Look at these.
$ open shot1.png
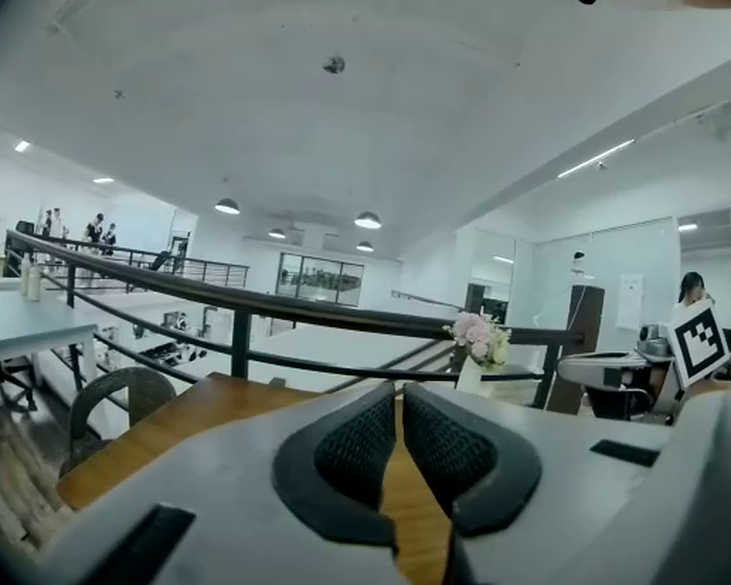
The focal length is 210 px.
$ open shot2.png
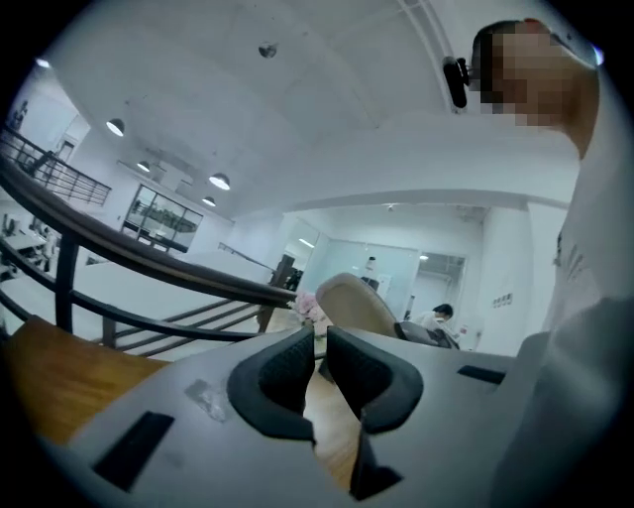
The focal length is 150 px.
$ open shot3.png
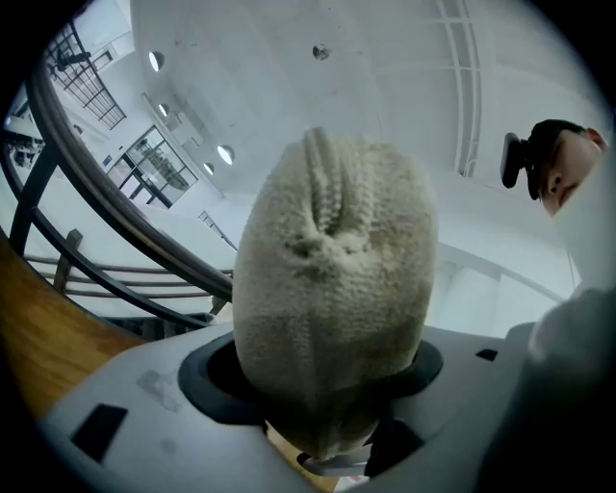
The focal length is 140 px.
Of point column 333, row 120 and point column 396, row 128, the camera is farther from point column 333, row 120.
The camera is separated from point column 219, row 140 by 146.0 in.
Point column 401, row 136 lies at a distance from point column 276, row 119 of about 102.5 in.
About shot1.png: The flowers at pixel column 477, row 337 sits 20.9 in from the camera.
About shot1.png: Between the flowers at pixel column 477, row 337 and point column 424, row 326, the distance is 9.9 in.
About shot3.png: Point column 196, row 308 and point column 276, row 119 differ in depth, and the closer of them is point column 196, row 308.
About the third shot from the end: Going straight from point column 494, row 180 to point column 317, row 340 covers 96.5 in.
